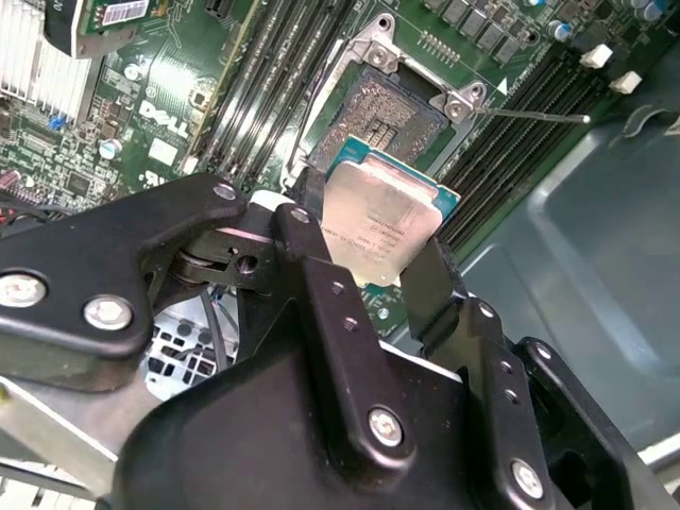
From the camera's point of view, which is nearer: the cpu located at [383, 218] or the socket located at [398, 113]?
I'd say the cpu.
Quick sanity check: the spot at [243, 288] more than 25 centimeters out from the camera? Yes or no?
no
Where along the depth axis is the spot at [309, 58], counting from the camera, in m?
0.200 meters, roughly.
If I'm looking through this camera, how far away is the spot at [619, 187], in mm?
I'd say 191 millimeters.
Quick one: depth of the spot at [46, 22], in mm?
I'd estimate 136 millimeters.
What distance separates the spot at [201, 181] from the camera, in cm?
About 10.5 centimeters from the camera.
